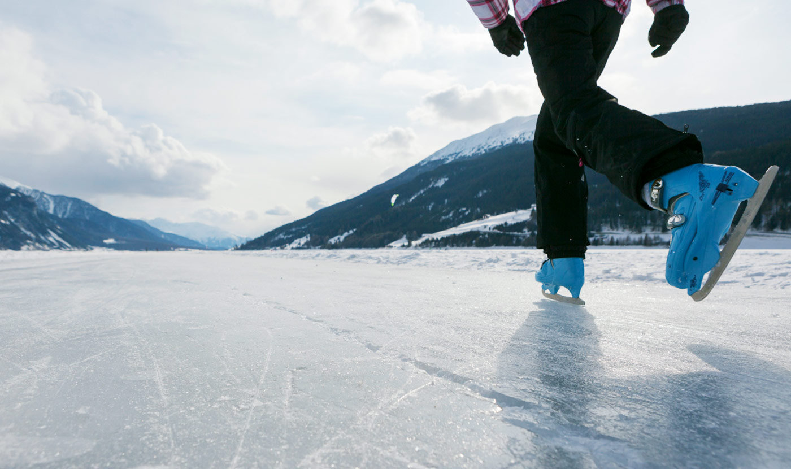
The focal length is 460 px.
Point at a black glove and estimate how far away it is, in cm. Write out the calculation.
Pixel: (666, 29)
Edge pixels: (651, 55), (681, 5)
Span in the image = sqrt((681 - 651)**2 + (55 - 5)**2) = 58 px
Physical span ~ 15.0 cm
Distance from the camera = focal length * physical span / span in the image = 460 * 15.0 / 58 = 119.0 cm
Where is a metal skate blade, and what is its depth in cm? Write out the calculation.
Pixel: (738, 233)
Edge pixels: (698, 300), (776, 166)
Span in the image = sqrt((776 - 698)**2 + (300 - 166)**2) = 155 px
Physical span ~ 29.4 cm
Distance from the camera = focal length * physical span / span in the image = 460 * 29.4 / 155 = 87.3 cm
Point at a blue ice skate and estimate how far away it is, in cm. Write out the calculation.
Pixel: (698, 217)
Edge pixels: (678, 286), (713, 164)
Span in the image = sqrt((713 - 678)**2 + (286 - 164)**2) = 127 px
Physical span ~ 23.9 cm
Distance from the camera = focal length * physical span / span in the image = 460 * 23.9 / 127 = 86.6 cm
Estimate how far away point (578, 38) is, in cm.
105.8
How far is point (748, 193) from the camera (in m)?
0.842
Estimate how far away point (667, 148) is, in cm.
86.7
